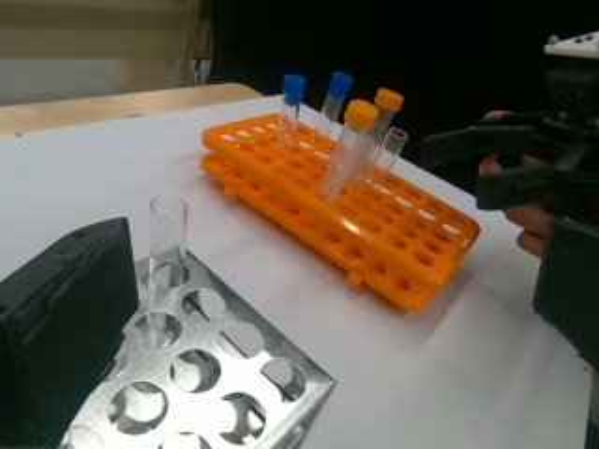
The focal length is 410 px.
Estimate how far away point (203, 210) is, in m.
0.355
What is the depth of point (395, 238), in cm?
31.3
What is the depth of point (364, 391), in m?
0.251
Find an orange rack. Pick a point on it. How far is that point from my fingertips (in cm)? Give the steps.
Where the fingertips would meet: at (327, 231), depth ≈ 11.2 cm
Orange rack: at (397, 238), depth ≈ 31.3 cm
Forward = object depth - fingertip depth = 31.3 - 11.2 = 20.1 cm
Right of the fingertips ≈ 7.2 cm
Down from the fingertips ≈ 0.9 cm
Total distance = √(forward² + right² + down²) = √(20.1² + 7.2² + 0.9²) = 21.4 cm
